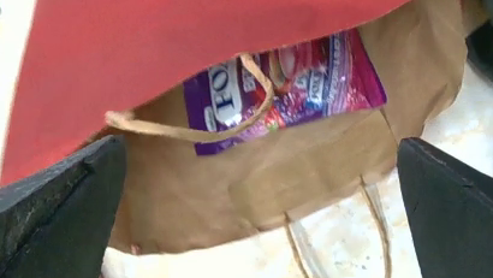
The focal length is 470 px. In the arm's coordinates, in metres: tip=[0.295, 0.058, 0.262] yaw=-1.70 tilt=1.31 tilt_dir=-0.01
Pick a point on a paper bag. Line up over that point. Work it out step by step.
Paper bag: at (226, 10)
Spot straight below the gripper: (397, 233)
Offset right in the image: about -0.067 m
Offset up in the image: about 0.122 m
Image right, in the arm's axes = (cos(yaw), sin(yaw)) = (cos(-1.70), sin(-1.70)) = (-0.129, -0.992)
Image up, in the arm's axes = (-sin(yaw), cos(yaw)) = (0.992, -0.129)
Move = offset right * image right + offset up * image up = -0.067 * (-0.129, -0.992) + 0.122 * (0.992, -0.129) = (0.130, 0.051) m
New position = tip + move = (0.295, 0.058) + (0.130, 0.051) = (0.425, 0.109) m
Length of the move = sqrt(0.130^2 + 0.051^2) = 0.140 m
Lined up before the move (within 0.02 m)? 0.140 >= 0.02, so no
